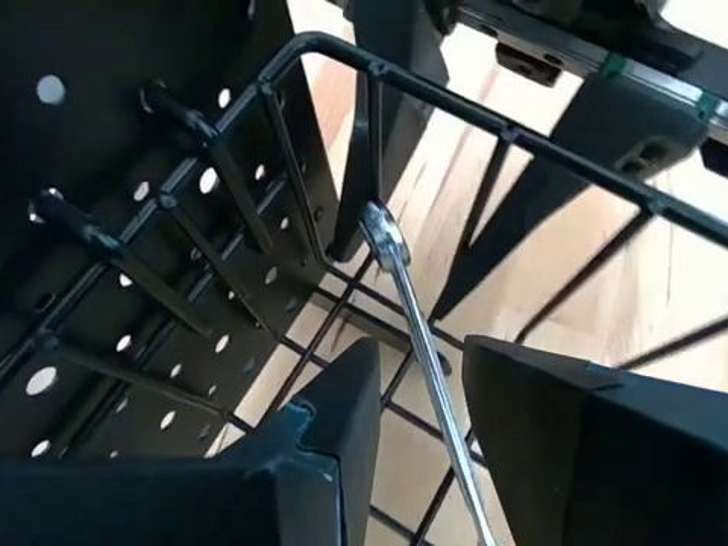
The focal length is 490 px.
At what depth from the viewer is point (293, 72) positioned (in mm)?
137

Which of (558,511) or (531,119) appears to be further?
(531,119)

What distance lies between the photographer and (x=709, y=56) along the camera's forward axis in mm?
116

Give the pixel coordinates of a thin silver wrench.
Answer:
(417, 342)

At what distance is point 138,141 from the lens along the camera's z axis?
0.105 m

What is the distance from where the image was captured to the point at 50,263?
0.323ft

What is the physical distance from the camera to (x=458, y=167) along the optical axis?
243 mm

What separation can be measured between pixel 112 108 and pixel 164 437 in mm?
105

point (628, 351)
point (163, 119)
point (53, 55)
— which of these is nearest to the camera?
point (53, 55)

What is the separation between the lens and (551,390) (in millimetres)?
67

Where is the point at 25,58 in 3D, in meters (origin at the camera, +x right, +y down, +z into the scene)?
(-0.054, -0.034, 0.081)

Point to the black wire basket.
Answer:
[530,143]

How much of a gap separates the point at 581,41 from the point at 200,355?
0.468ft

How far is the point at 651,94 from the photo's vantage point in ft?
0.377

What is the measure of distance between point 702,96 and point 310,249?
13.6 centimetres

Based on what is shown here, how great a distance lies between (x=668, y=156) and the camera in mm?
116

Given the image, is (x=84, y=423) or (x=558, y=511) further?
(x=84, y=423)

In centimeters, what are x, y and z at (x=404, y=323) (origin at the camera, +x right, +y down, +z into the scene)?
(1.7, 2.2, 21.2)

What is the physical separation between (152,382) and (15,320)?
42 mm
